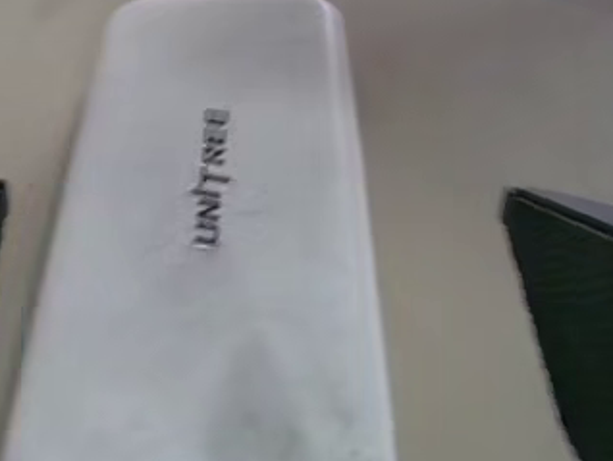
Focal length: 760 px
- the spot at (x=369, y=375) depth: 7.1 inches.
- depth of the spot at (x=180, y=164): 8.7 inches.
- nearest to cam (the spot at (x=160, y=29)|the spot at (x=130, y=365)): The spot at (x=130, y=365).
- the spot at (x=130, y=365) ↔ the spot at (x=290, y=205) distance: 2.5 inches.
- greater camera distance (the spot at (x=103, y=440), the spot at (x=282, y=230)): The spot at (x=282, y=230).
- the spot at (x=290, y=205) depth value: 8.3 inches.
